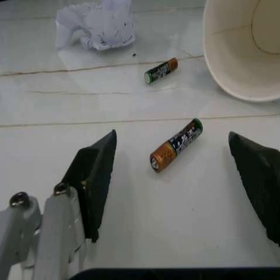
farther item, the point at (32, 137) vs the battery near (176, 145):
the point at (32, 137)
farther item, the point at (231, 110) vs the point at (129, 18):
the point at (129, 18)
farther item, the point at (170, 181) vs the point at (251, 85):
the point at (251, 85)
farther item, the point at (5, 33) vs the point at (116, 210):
the point at (5, 33)
